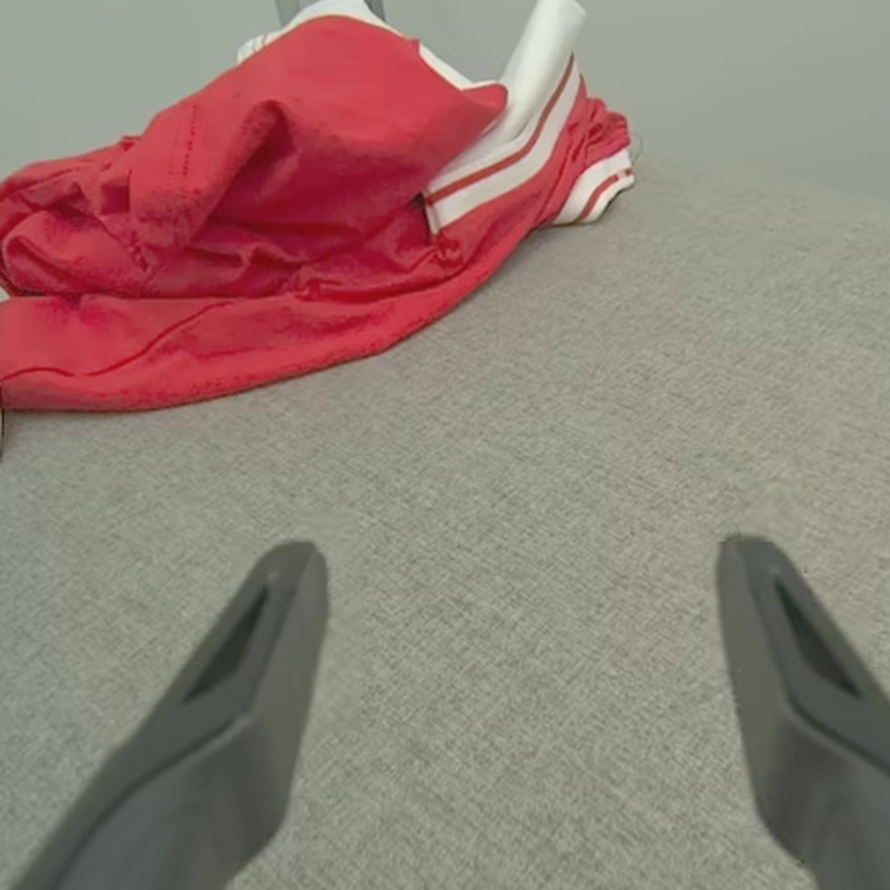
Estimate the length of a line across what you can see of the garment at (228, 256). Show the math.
Actual size ≈ 9.9 cm
Endpoints: (151, 119), (296, 376)
Size in the image = √((296 − 151)² + (376 − 119)²) = 295 px
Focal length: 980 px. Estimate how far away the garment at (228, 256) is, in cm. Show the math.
Distance = focal length × actual size / size in the image = 980 × 9.9 / 295 = 32.9 cm
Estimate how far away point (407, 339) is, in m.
0.37
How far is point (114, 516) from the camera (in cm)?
31.1
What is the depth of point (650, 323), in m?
0.35
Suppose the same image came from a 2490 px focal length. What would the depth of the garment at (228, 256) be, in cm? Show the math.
Distance = focal length × actual size / size in the image = 2490 × 9.9 / 295 = 83.6 cm
